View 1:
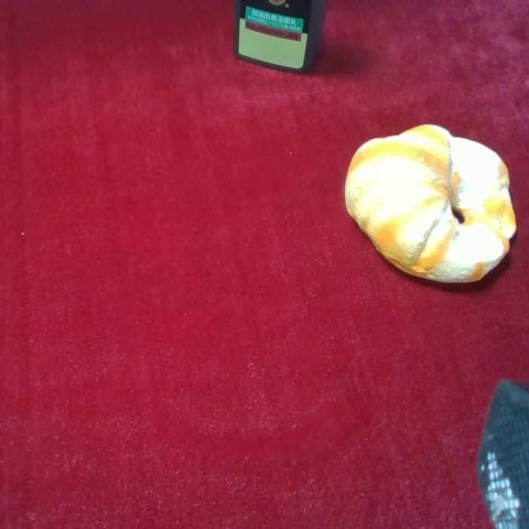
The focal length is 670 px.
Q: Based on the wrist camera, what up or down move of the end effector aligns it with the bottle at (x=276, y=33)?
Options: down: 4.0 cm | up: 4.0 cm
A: up: 4.0 cm
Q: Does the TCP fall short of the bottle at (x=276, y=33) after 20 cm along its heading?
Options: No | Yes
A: Yes
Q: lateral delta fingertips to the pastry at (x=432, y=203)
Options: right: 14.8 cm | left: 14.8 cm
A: right: 14.8 cm
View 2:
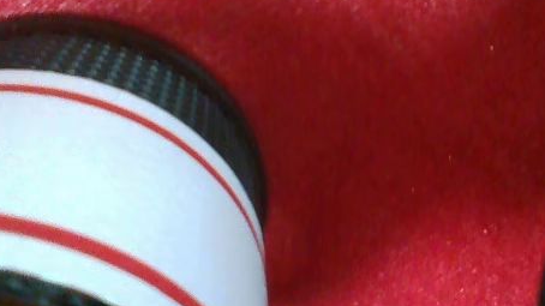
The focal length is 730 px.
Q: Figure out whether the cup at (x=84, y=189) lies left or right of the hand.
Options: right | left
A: left
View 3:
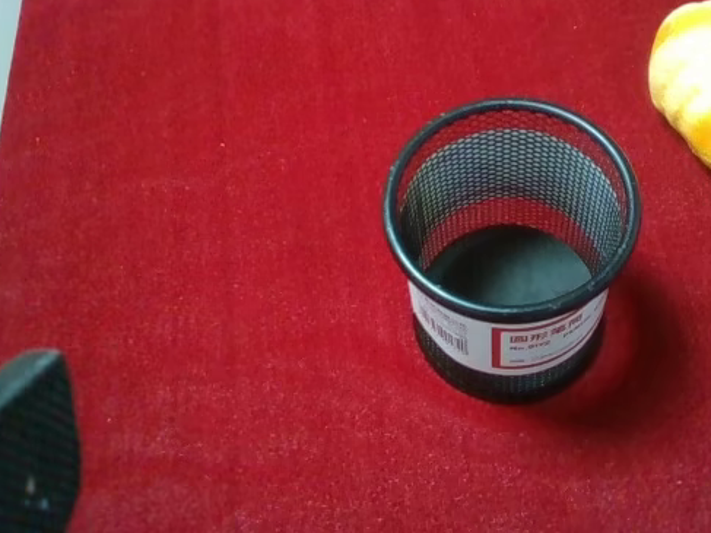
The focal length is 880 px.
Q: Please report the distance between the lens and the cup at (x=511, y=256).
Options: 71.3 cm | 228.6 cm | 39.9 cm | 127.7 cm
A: 39.9 cm
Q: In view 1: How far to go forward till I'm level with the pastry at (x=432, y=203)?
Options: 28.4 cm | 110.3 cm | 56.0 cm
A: 28.4 cm
